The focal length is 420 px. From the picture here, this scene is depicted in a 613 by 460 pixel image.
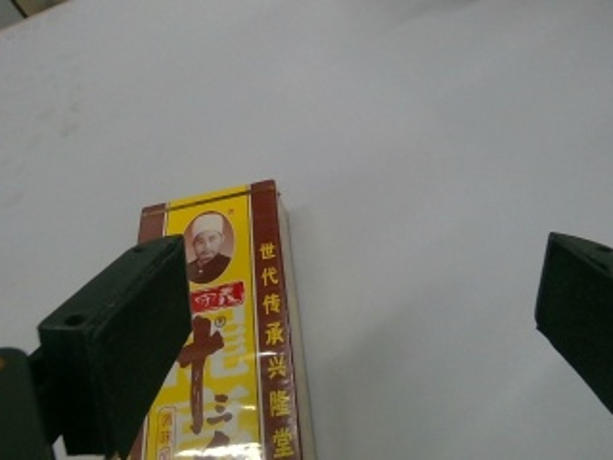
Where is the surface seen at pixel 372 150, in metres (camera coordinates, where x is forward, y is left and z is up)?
(0.203, -0.033, 0.039)

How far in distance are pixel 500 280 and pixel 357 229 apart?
0.198 ft

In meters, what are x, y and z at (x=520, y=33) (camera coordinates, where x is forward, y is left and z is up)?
(0.233, -0.123, 0.113)

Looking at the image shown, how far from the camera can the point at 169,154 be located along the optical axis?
0.752 ft

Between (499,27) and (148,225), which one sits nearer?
(148,225)

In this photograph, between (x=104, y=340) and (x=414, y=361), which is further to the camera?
(x=414, y=361)

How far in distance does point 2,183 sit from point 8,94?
9.4 cm

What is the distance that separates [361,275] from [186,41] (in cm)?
22.4

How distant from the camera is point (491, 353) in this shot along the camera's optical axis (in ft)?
0.461

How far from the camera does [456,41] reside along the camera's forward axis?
0.786ft

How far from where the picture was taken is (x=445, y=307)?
0.501ft

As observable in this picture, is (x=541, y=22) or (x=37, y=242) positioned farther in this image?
(x=541, y=22)

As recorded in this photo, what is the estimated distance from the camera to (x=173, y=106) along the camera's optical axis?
0.253 metres

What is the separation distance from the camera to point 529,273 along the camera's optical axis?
6.05 inches

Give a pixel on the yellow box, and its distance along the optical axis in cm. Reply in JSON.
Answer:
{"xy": [228, 326], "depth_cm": 13.9}

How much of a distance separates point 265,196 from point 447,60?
0.141 metres

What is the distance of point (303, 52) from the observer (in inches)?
10.21

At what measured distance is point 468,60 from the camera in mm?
228
